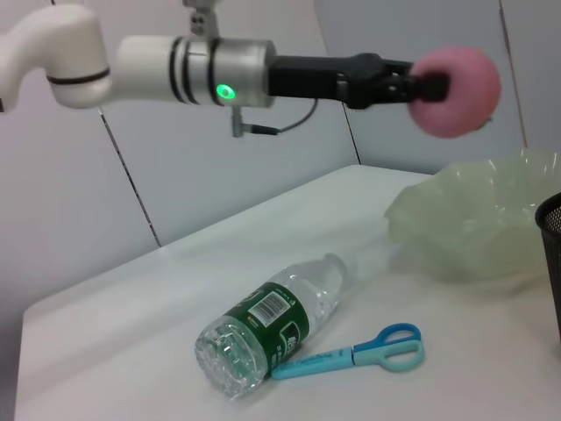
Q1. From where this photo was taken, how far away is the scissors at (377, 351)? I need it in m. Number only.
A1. 0.42

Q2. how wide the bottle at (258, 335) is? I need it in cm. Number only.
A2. 6

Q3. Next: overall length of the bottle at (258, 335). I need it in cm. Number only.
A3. 16

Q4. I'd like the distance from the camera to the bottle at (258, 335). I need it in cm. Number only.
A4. 41

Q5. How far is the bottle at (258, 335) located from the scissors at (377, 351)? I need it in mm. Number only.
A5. 94

